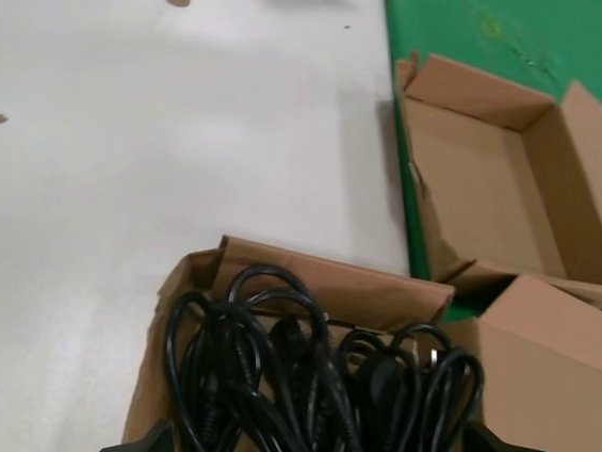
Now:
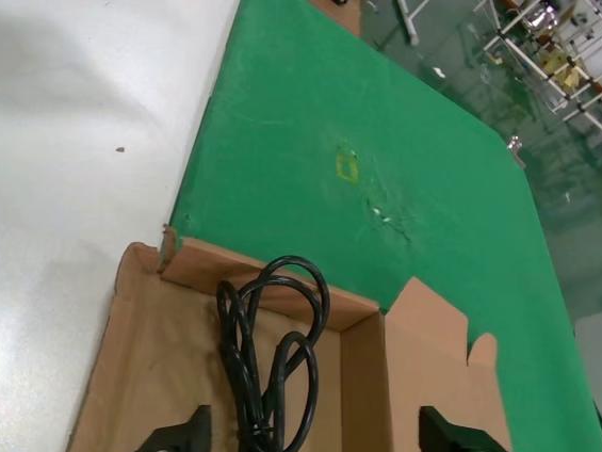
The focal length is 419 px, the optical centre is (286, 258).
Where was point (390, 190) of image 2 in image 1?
[528, 41]
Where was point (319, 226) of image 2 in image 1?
[484, 67]
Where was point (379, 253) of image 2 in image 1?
[532, 84]
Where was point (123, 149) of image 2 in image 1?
[348, 27]
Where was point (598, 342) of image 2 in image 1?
out of view
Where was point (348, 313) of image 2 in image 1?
[530, 108]
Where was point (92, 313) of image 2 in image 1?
[371, 117]
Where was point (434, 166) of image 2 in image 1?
[559, 21]
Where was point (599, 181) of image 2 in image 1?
out of view
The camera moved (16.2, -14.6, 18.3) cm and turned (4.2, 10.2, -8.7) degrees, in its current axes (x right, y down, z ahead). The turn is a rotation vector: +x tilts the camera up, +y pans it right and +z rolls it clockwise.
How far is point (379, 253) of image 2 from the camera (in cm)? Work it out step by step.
Same point in image 1: (532, 84)
Lens distortion: small
Corrected for the turn = (532, 84) rotated by (-4.2, -10.2, 8.7) degrees = (454, 161)
Parallax in y = 161 - 253 = -92 px
Pixels from centre = 161 - 258 = -97 px
Depth = (focal length × move down - pixels from centre × move ahead) / parallax = (419 × (-14.6) - (-97) × 18.3) / (-92) = (-6117.4 - (-1775.1)) / (-92) = -4342.3 / (-92) = 47.2 cm
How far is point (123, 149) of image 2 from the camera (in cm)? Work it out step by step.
Same point in image 1: (348, 27)
Lens distortion: small
Corrected for the turn = (348, 27) rotated by (-4.2, -10.2, 8.7) degrees = (302, 75)
Parallax in x = 302 - 123 = 179 px
Pixels from centre = 302 - 286 = 16 px
Depth = (focal length × move right - pixels from centre × move ahead) / parallax = (419 × 16.2 - 16 × 18.3) / 179 = (6787.8 - 292.8) / 179 = 6495 / 179 = 36.3 cm
